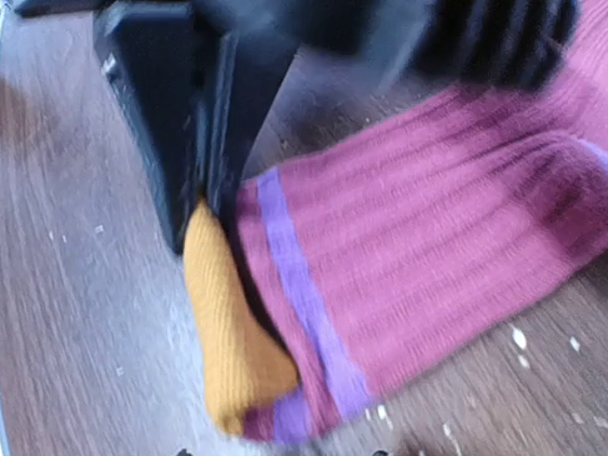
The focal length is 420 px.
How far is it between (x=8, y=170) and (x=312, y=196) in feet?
0.69

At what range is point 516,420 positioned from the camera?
0.09m

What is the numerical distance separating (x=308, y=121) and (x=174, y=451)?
0.410 feet

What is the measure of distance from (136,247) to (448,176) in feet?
0.38

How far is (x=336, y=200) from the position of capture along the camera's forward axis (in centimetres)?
13.3

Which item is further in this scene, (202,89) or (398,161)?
(398,161)

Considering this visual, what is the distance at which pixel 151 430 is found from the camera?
120mm

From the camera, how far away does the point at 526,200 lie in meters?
0.11

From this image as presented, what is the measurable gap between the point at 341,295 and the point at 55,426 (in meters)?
0.12

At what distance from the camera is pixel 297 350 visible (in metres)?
0.11

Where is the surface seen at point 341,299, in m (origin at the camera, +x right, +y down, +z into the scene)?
(0.011, 0.020, 0.118)

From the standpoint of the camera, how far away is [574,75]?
125 millimetres

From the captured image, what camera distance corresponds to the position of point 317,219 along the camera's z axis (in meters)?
0.13

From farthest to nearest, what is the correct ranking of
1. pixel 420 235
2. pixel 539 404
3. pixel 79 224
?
pixel 79 224 > pixel 420 235 > pixel 539 404

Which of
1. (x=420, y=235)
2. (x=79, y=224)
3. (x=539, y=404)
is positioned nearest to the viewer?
(x=539, y=404)

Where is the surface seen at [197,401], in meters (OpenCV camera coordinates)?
(-0.032, 0.053, 0.120)

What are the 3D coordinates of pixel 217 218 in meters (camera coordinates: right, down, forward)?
(-0.027, -0.003, 0.129)

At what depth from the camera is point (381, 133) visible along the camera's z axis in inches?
5.54

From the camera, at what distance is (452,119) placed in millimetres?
134

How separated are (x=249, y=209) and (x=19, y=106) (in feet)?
0.80

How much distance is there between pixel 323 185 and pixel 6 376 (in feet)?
0.52

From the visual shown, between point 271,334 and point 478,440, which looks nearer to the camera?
point 478,440

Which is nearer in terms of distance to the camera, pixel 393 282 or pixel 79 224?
pixel 393 282
